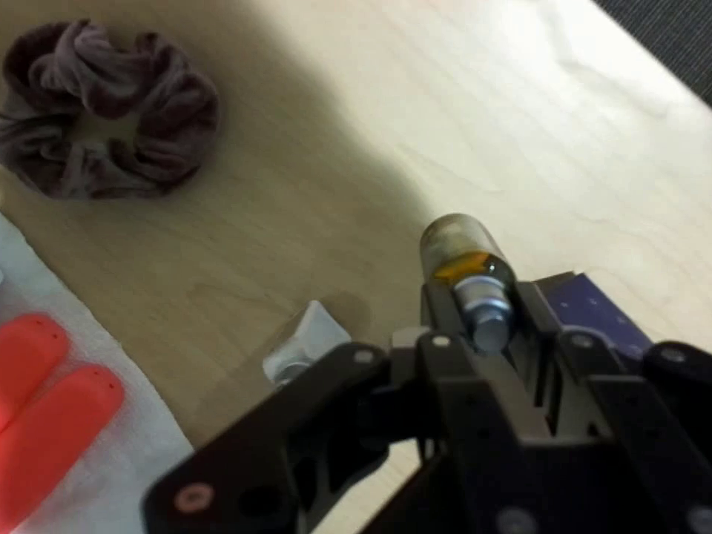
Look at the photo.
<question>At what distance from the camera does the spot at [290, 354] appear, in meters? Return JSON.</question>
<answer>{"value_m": 0.238}</answer>
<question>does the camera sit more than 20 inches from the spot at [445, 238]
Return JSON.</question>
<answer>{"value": false}</answer>
